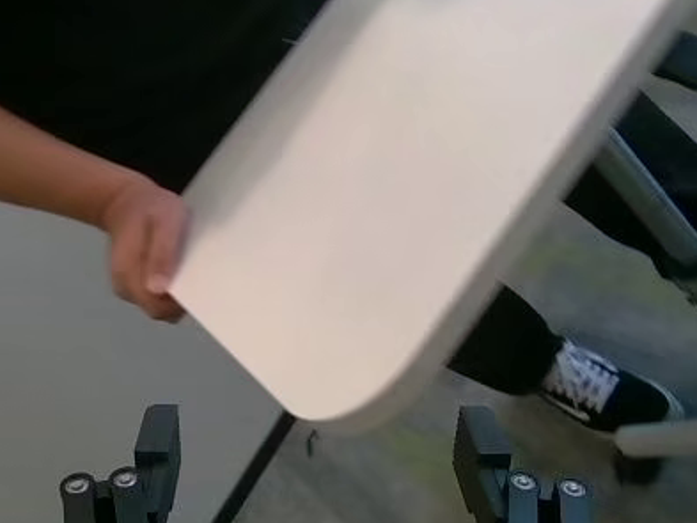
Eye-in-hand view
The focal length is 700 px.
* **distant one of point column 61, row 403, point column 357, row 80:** point column 61, row 403
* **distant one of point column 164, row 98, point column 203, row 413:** point column 203, row 413
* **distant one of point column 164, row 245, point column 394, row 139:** point column 164, row 245
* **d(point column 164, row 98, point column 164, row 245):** 181 millimeters
